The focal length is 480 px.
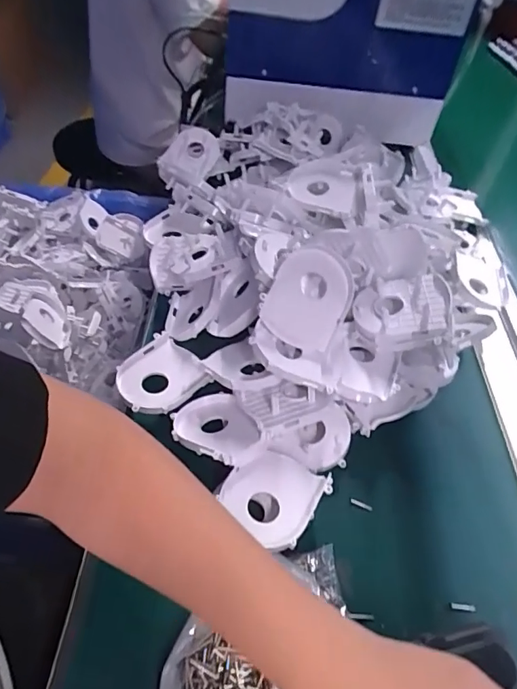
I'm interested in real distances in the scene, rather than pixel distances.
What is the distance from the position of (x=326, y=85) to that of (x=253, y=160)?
15.2cm

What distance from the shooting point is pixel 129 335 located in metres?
0.767

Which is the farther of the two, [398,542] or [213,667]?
[398,542]

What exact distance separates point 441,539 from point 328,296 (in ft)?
0.690

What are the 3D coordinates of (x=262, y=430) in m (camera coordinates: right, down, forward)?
(0.003, 0.067, 0.372)

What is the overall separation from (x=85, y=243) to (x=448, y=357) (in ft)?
1.983

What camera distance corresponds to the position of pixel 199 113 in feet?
2.705

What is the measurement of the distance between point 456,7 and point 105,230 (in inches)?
23.43

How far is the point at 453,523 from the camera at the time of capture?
0.378m

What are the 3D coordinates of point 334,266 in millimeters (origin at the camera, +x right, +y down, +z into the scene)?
(62, -64, 392)

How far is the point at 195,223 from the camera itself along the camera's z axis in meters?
0.581

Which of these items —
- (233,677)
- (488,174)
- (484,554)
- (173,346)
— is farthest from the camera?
(488,174)

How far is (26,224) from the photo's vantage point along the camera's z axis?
0.777 metres

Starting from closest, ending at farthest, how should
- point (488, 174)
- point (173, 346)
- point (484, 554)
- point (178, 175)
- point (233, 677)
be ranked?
1. point (233, 677)
2. point (484, 554)
3. point (173, 346)
4. point (178, 175)
5. point (488, 174)

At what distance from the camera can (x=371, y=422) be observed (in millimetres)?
401

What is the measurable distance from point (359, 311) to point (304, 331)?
6.1cm

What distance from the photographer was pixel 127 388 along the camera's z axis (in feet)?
1.351

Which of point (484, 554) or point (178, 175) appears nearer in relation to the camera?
point (484, 554)

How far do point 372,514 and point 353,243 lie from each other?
0.225 meters

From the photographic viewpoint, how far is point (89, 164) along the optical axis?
124.2cm

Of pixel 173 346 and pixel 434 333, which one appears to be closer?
pixel 434 333

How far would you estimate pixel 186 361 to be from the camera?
44.1 cm

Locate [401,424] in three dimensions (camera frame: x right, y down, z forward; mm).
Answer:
(121, 68, 404)
